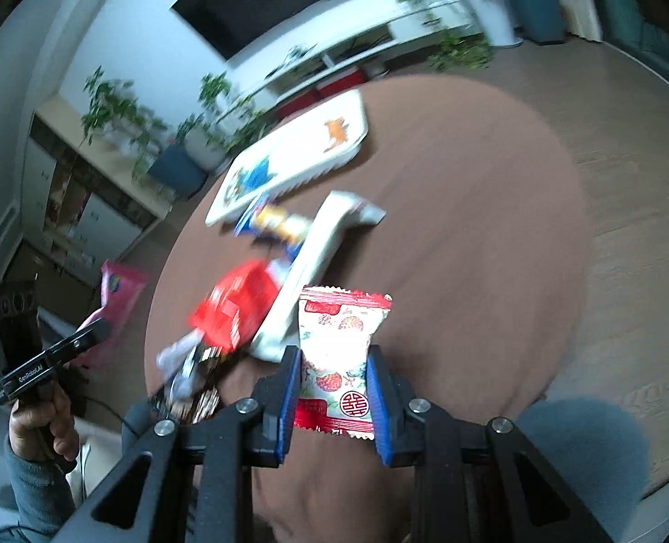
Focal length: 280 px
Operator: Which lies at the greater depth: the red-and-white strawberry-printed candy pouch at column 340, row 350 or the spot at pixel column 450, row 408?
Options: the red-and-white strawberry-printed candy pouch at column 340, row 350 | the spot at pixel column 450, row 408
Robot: the spot at pixel column 450, row 408
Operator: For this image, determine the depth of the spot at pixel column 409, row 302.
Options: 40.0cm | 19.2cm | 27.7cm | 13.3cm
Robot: 19.2cm
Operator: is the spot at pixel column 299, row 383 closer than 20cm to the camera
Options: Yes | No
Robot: Yes
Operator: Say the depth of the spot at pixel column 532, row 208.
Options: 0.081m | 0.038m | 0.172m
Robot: 0.172m
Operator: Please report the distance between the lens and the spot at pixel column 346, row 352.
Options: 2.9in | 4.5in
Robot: 4.5in
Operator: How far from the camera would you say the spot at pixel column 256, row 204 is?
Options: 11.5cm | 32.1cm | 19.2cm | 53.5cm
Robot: 32.1cm
